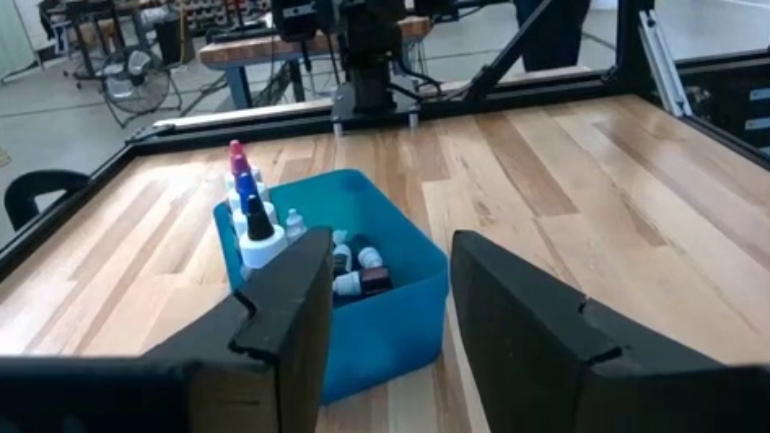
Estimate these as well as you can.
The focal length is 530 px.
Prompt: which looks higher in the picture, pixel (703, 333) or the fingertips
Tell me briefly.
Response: In the picture, the fingertips appear higher than pixel (703, 333).

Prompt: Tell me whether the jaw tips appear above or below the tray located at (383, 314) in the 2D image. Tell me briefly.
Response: In the 2D image, the jaw tips are above the tray located at (383, 314).

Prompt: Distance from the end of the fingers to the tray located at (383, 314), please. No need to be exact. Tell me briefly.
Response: From the fingertips, the distance to the tray located at (383, 314) comes to 20 cm.

